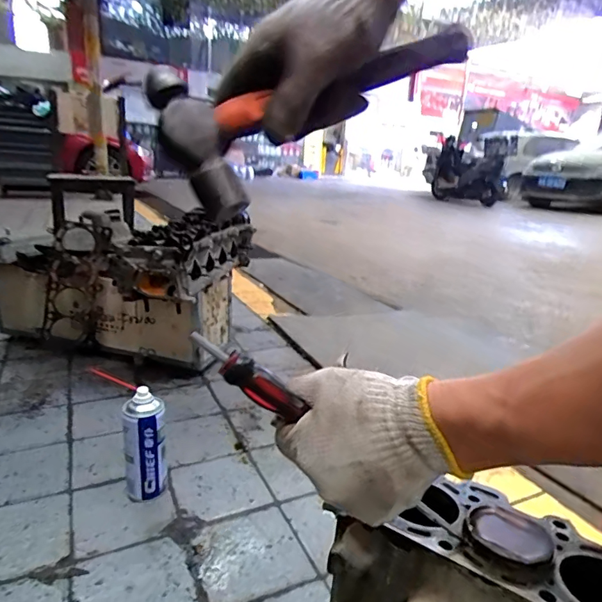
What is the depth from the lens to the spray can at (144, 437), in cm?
74.0
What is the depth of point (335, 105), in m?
0.354
